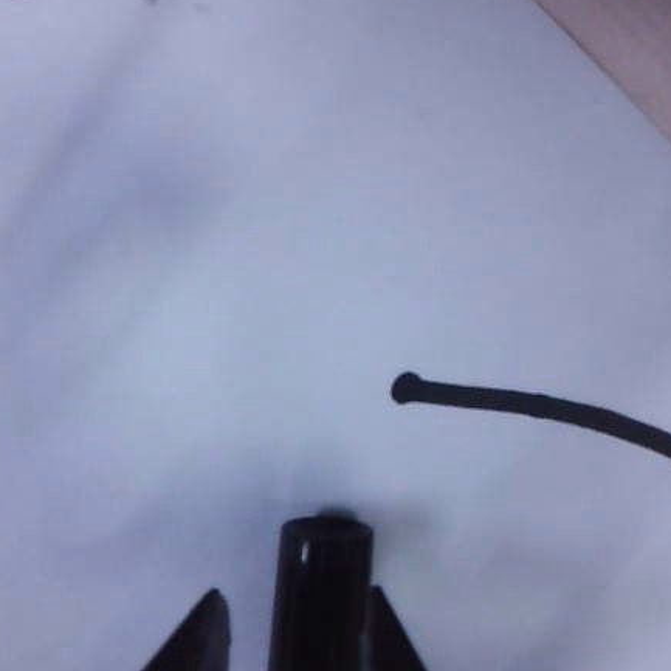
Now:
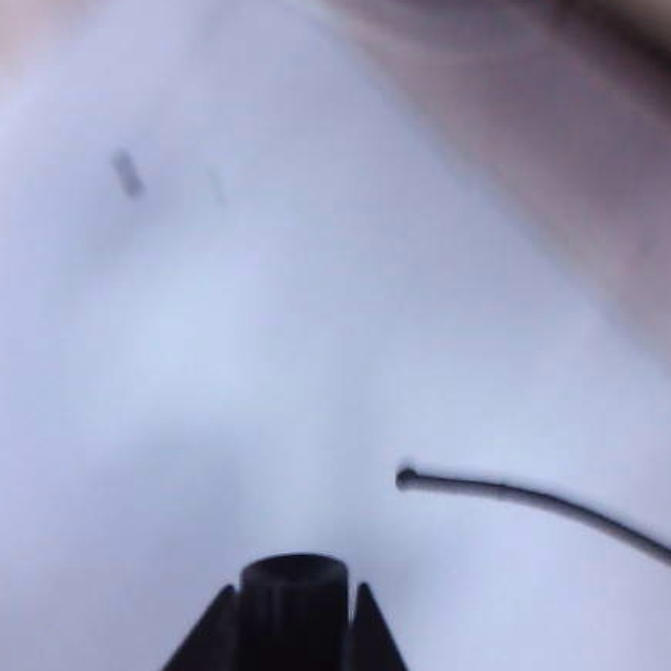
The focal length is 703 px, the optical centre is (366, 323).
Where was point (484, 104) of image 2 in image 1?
out of view
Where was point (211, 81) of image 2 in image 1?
out of view
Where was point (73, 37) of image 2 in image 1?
out of view
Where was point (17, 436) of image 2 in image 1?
out of view
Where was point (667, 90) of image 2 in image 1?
out of view
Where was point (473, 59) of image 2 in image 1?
out of view
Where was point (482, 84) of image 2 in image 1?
out of view
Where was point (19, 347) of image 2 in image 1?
out of view
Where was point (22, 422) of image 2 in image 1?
out of view
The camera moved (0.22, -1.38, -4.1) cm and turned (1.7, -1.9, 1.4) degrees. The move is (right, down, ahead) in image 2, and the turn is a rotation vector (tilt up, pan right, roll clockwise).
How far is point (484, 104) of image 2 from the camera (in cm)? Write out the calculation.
Match in image 1: out of view, so can't triangulate
Depth ≈ 16.3 cm
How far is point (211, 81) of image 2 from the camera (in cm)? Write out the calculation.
Match in image 1: out of view, so can't triangulate
Depth ≈ 16.9 cm
